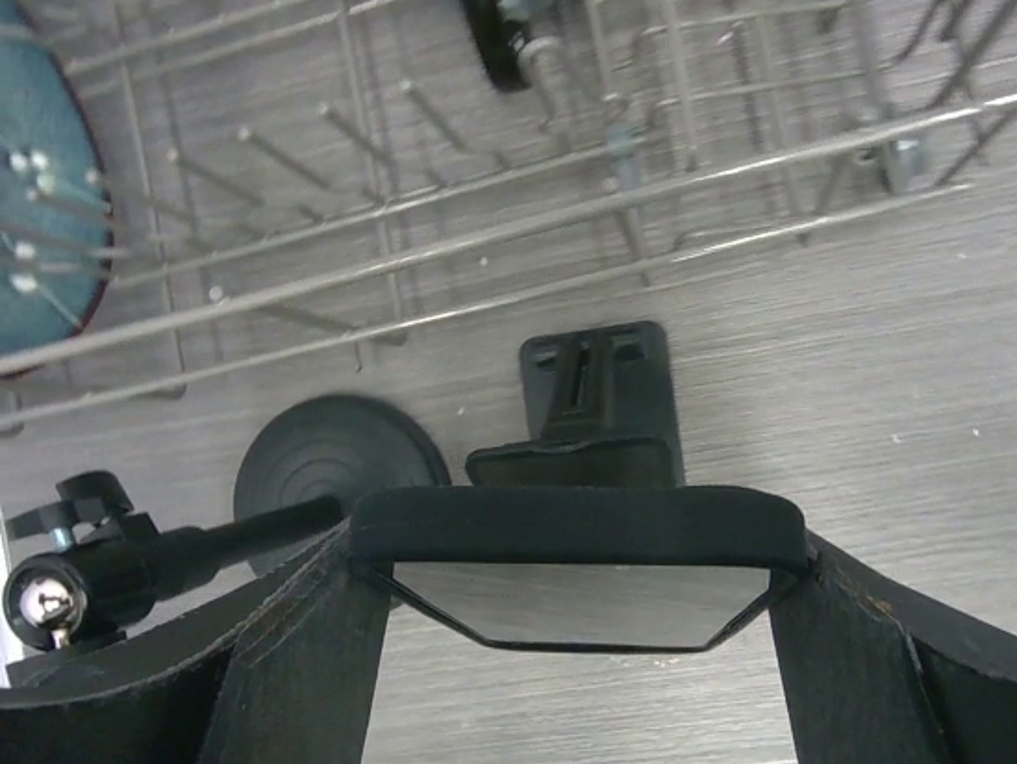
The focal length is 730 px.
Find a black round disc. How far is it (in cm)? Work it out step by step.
Pixel: (343, 445)
Opposite edges: (243, 460), (433, 446)
Apparent size = √((433 − 243)² + (460 − 446)²) = 191 px
Physical size ≈ 9.6 cm
Distance = focal length × physical size / apparent size = 730 × 9.6 / 191 = 36.7 cm
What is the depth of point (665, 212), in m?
0.336
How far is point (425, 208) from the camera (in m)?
0.352
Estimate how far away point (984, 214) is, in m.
0.317
